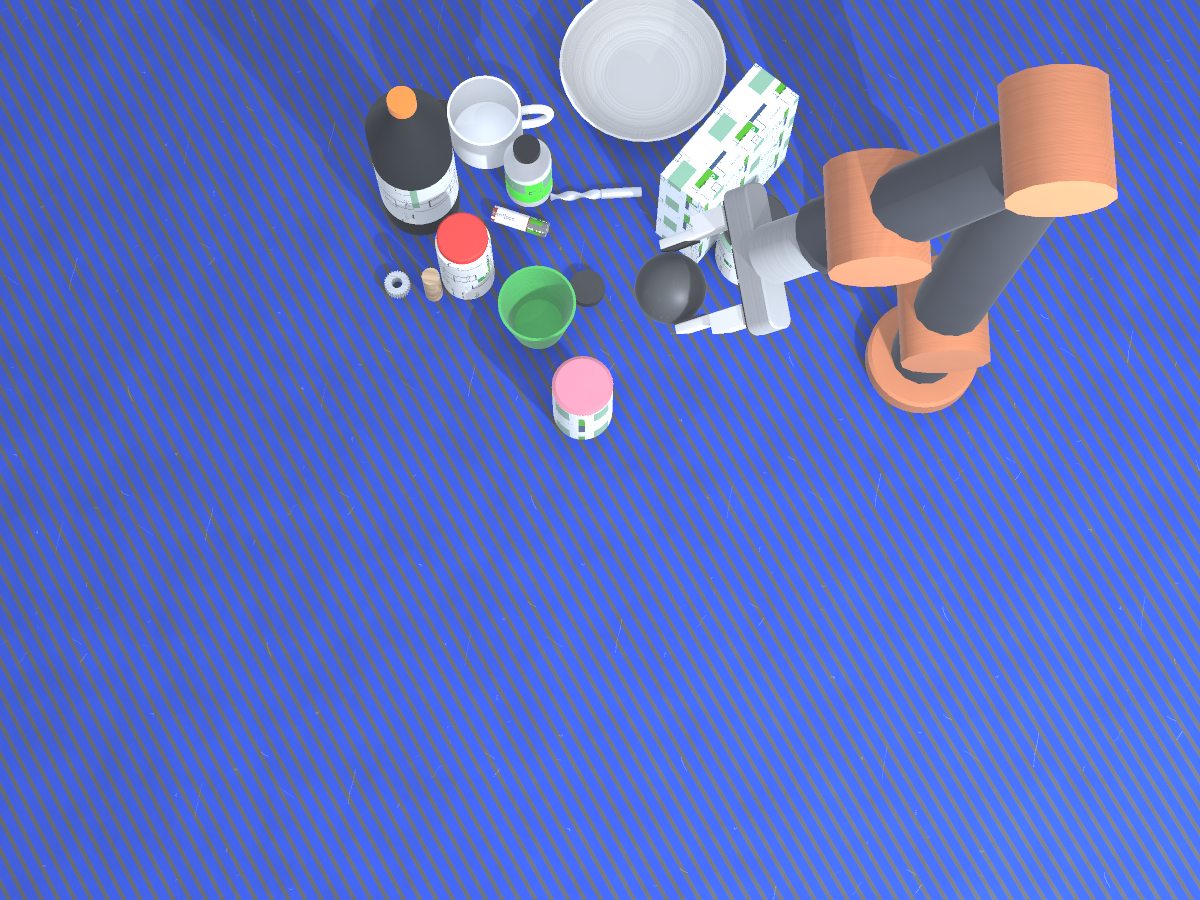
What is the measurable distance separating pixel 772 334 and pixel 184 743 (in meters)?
0.793

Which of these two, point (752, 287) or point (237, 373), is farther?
point (237, 373)

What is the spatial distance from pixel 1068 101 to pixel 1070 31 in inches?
33.91

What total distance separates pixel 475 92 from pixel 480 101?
3.1 cm

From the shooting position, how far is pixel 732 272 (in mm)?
2696

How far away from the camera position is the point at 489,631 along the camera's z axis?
8.683ft

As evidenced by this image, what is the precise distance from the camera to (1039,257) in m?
2.745

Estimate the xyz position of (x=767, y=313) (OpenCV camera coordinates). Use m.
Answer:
(0.159, -0.130, 2.296)

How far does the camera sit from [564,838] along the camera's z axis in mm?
2597

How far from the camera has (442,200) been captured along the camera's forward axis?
104.82 inches

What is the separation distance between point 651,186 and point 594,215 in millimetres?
74

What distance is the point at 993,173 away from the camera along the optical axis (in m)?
2.040

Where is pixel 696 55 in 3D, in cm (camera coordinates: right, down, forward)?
(11.1, -45.5, 278.4)

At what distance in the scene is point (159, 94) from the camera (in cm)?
278.4

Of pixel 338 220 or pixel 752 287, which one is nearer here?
pixel 752 287

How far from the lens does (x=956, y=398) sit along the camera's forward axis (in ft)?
8.807
